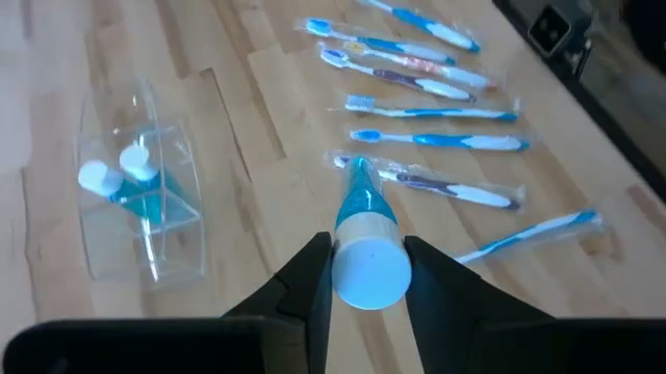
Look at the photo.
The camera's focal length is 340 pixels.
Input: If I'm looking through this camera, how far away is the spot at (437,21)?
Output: Around 43.1 centimeters
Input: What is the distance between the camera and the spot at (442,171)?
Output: Around 35.7 centimeters
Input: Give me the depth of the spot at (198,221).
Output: Around 34.7 centimeters
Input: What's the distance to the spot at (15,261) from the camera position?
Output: Around 33.8 centimeters
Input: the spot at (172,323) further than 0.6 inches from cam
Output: Yes
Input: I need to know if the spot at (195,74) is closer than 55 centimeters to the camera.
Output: Yes
